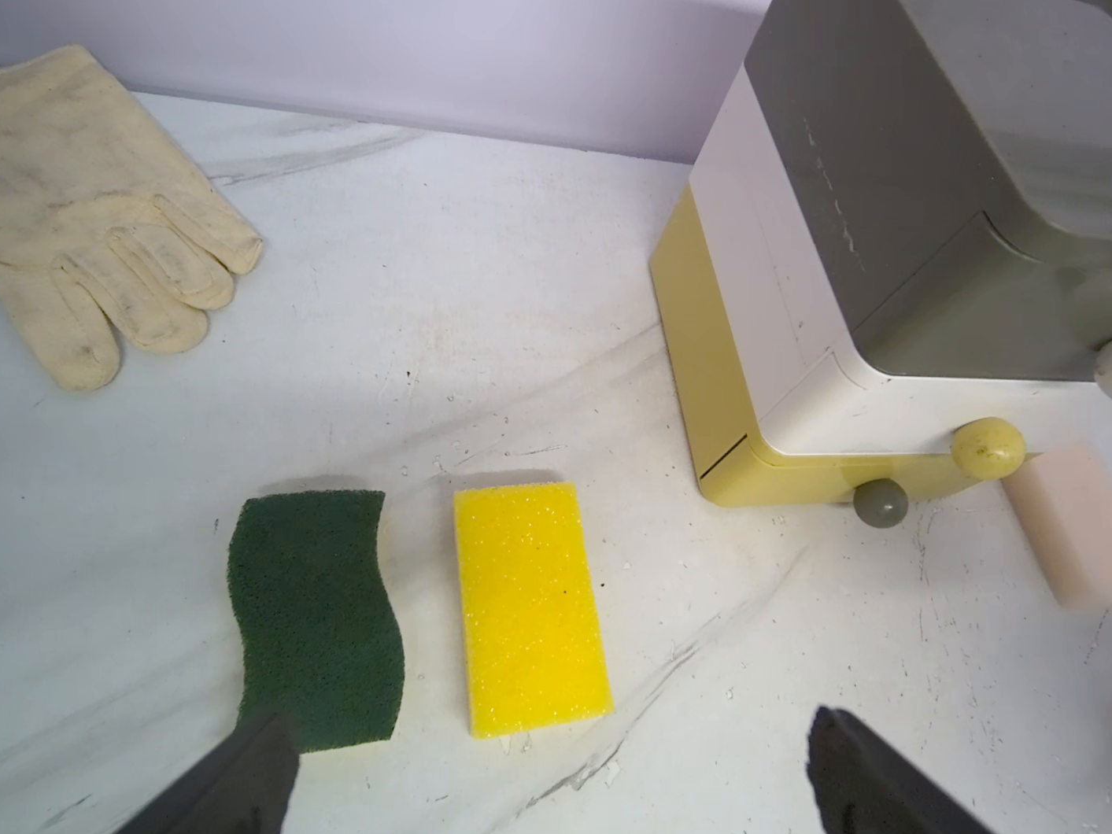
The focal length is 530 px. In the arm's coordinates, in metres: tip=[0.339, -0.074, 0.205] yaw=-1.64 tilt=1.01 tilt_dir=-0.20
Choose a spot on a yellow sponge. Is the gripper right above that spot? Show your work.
Yellow sponge: at (530, 608)
Where the gripper would land: (478, 755)
Offset right in the picture ≈ 0.021 m
Offset up in the picture ≈ 0.062 m
Picture right, in the arm's axes = (cos(yaw), sin(yaw)) = (cos(-1.64), sin(-1.64)) = (-0.069, -0.998)
Picture up, in the arm's axes = (-sin(yaw), cos(yaw)) = (0.998, -0.069)
Move = offset right × picture right + offset up × picture up = 0.021 × (-0.069, -0.998) + 0.062 × (0.998, -0.069) = (0.060, -0.025) m
Target = tip + move = (0.339, -0.074) + (0.060, -0.025) = (0.399, -0.099) m
Length of the move = √(0.060² + (-0.025)²) = 0.065 m
Lined up (within 0.02 m)? 0.065 ≥ 0.02, so no
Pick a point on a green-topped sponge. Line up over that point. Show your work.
Green-topped sponge: at (317, 619)
Where the gripper would land: (478, 755)
Offset right in the picture ≈ -0.079 m
Offset up in the picture ≈ 0.051 m
Picture right, in the arm's axes = (cos(yaw), sin(yaw)) = (cos(-1.64), sin(-1.64)) = (-0.069, -0.998)
Picture up, in the arm's axes = (-sin(yaw), cos(yaw)) = (0.998, -0.069)
Move = offset right × picture right + offset up × picture up = -0.079 × (-0.069, -0.998) + 0.051 × (0.998, -0.069) = (0.056, 0.075) m
Target = tip + move = (0.339, -0.074) + (0.056, 0.075) = (0.395, 0.001) m
Length of the move = √(0.056² + 0.075²) = 0.094 m
Lined up to begin with (within 0.02 m)? 0.094 ≥ 0.02, so no
